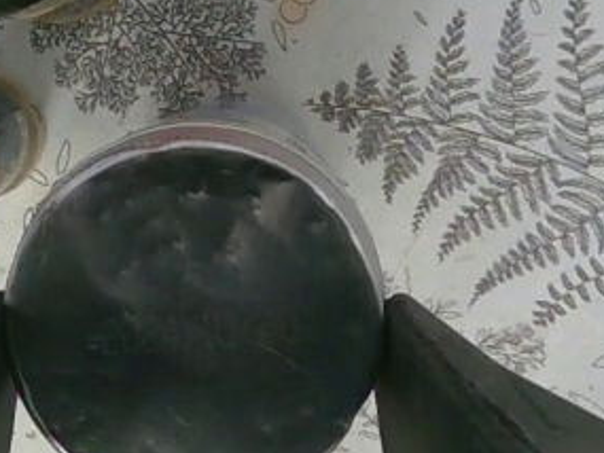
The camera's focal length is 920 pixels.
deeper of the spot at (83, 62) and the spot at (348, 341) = spot at (83, 62)
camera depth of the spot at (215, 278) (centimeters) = 13.3
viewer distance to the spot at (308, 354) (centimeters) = 13.5
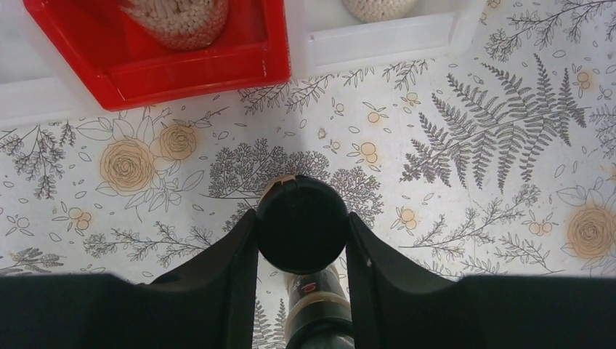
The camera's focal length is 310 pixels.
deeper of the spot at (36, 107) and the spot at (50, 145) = spot at (50, 145)
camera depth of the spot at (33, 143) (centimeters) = 22.4
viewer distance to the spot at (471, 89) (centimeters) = 24.1
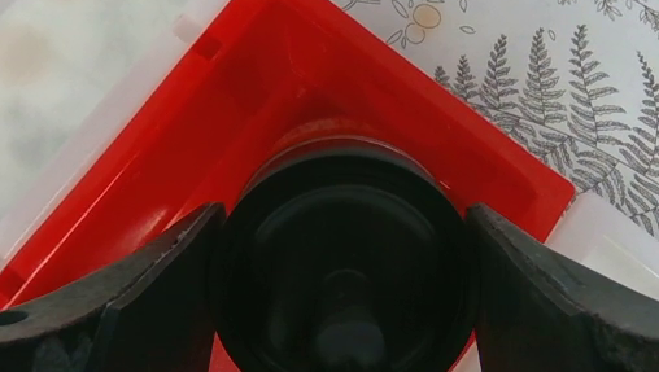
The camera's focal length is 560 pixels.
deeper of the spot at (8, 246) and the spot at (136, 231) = spot at (136, 231)
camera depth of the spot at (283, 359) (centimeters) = 11.7
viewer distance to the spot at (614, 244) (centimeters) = 16.5
